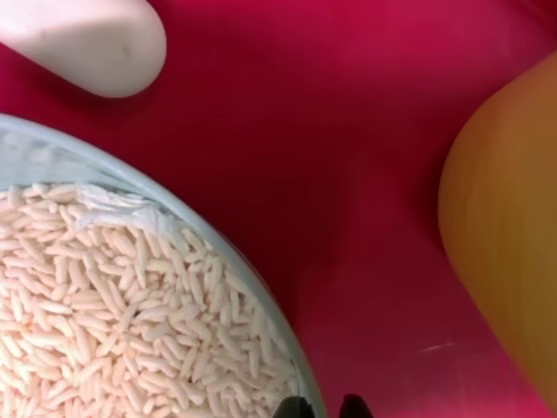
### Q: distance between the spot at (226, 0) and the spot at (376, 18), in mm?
32 mm

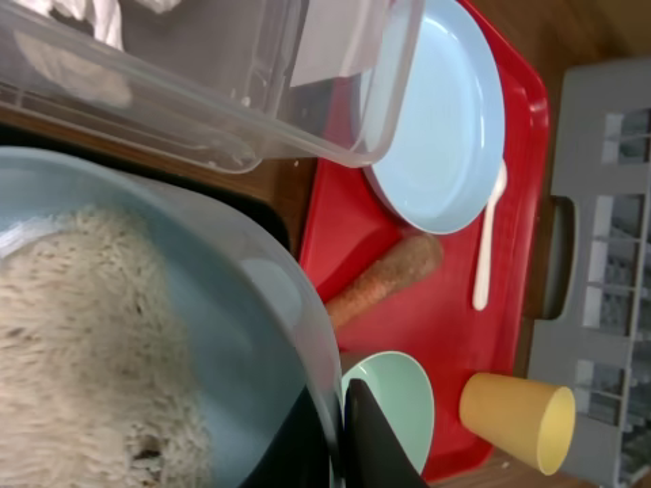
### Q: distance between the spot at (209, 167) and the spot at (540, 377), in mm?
456 mm

